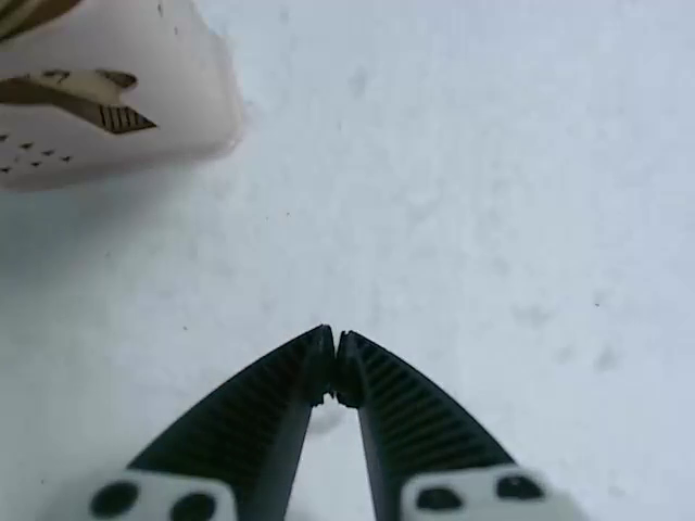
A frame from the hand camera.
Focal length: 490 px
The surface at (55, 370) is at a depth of 10.8 in.
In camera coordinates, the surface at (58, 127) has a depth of 7.8 in.
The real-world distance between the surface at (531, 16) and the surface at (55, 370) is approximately 13.1 in.
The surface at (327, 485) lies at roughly 10.8 in from the camera.
